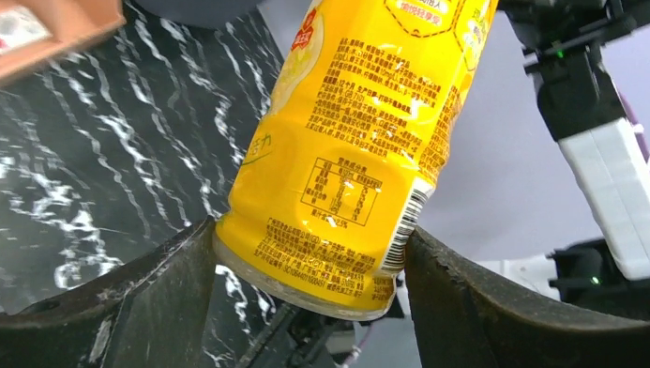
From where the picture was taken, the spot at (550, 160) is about seventy-one centimetres away.
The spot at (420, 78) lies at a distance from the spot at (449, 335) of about seven centimetres.
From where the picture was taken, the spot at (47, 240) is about thirty-six centimetres away.
